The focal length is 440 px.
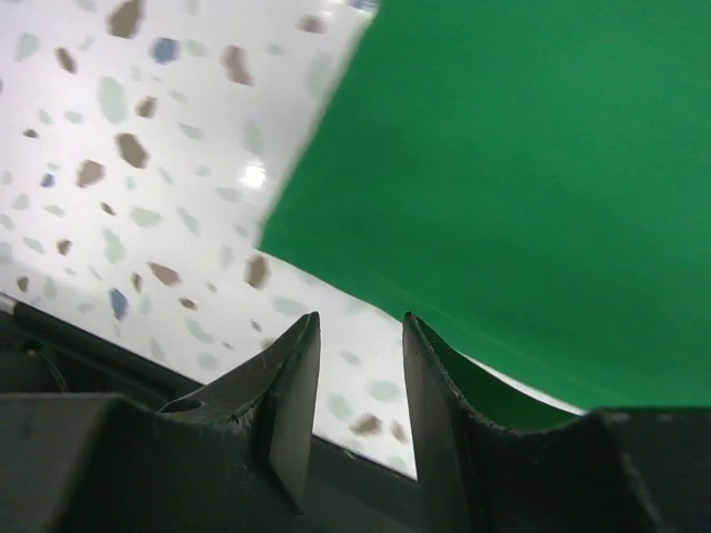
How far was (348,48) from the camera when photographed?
0.20m

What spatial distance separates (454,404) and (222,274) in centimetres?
20.8

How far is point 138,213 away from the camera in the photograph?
0.26 metres

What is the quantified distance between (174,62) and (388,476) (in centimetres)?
26.6

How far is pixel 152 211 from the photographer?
25.3cm

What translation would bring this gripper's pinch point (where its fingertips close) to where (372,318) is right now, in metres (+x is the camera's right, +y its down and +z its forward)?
(0.006, 0.007, 0.094)

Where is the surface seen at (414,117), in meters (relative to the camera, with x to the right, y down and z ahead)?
(0.024, -0.074, 0.205)

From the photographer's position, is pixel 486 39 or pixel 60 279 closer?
pixel 486 39

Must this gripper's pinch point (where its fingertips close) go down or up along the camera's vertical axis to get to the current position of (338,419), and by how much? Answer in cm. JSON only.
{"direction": "down", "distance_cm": 7.2}

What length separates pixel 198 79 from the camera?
0.22m

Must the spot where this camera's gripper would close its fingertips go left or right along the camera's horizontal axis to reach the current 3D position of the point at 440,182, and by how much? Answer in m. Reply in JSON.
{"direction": "right", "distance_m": 0.038}

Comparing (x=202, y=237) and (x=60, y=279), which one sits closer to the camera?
(x=202, y=237)

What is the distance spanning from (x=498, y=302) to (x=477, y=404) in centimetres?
15.2

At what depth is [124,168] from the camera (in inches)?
9.79

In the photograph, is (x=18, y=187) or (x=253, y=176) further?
(x=18, y=187)

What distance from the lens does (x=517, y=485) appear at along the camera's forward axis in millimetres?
48

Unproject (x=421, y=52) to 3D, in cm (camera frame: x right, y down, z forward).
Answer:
(2.6, -10.0, 19.7)

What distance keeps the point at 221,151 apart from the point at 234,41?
0.179 ft

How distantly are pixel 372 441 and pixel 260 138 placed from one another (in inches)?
7.42

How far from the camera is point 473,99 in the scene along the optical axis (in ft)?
0.65

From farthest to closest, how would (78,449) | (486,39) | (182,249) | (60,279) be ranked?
(60,279), (182,249), (486,39), (78,449)

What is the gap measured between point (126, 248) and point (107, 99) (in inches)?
3.34

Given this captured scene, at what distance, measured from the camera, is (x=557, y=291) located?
210 millimetres

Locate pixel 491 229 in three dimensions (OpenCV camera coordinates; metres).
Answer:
(0.061, -0.021, 0.210)

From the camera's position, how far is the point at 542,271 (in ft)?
0.68

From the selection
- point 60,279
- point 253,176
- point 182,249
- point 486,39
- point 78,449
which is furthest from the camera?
point 60,279

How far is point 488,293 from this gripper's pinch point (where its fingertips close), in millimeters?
93
